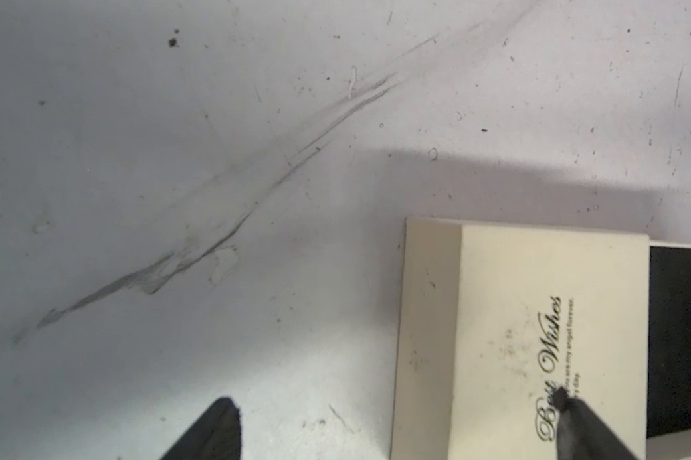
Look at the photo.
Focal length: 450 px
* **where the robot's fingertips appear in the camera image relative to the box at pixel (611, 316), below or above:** Below.
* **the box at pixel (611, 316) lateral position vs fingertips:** Right: 6.9 centimetres.
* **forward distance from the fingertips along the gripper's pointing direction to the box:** 5.0 centimetres.
